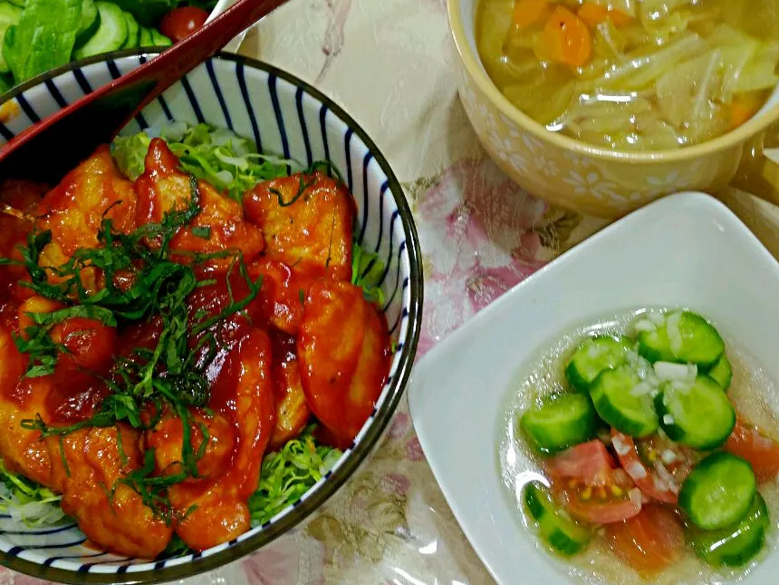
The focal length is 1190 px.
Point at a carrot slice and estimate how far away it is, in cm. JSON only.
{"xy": [567, 38], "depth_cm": 38.6}
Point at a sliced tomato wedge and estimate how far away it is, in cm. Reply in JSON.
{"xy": [593, 485], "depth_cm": 37.8}
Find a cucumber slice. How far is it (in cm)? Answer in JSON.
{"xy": [683, 341], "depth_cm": 38.3}
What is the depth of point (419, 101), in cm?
42.2
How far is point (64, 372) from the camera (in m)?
0.344
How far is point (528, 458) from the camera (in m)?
0.387
